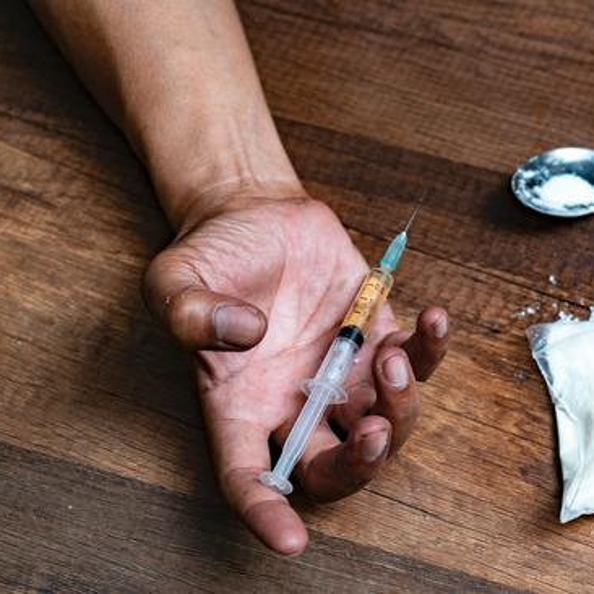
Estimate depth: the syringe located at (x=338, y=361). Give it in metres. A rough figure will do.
0.66 m.
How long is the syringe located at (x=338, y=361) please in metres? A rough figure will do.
0.12 m.
